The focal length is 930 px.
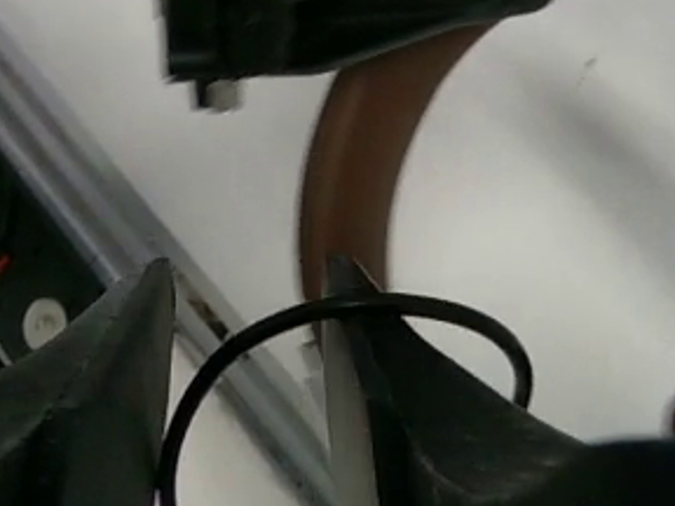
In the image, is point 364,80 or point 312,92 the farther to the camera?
point 312,92

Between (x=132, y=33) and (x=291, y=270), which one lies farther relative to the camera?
(x=132, y=33)

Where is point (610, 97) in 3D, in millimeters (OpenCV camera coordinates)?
(108, -62, 370)

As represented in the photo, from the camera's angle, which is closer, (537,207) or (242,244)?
(537,207)

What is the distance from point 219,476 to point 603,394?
181 mm

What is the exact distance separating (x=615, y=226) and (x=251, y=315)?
0.559 ft

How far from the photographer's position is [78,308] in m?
0.483

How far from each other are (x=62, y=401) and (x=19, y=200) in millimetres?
445

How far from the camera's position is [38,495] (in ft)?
0.238

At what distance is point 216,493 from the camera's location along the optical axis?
0.442 metres

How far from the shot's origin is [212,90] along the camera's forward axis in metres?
0.189

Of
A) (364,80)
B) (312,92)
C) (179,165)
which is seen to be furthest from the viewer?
(179,165)

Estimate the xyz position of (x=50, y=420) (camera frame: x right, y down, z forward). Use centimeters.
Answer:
(-2.6, 1.5, 8.3)

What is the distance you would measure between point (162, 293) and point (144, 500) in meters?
0.030

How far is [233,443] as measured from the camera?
1.444ft

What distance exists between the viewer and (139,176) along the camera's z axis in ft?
1.562

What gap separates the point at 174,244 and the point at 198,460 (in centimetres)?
10.5

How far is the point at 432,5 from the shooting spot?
22.0 cm

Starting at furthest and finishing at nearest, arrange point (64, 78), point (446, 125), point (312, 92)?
point (64, 78) → point (312, 92) → point (446, 125)

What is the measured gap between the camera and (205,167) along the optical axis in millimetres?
457

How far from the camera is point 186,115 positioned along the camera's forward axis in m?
0.465

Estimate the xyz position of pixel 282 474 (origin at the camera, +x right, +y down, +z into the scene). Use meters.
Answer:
(-0.025, 0.099, 0.428)

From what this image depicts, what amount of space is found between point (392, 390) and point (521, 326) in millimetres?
299
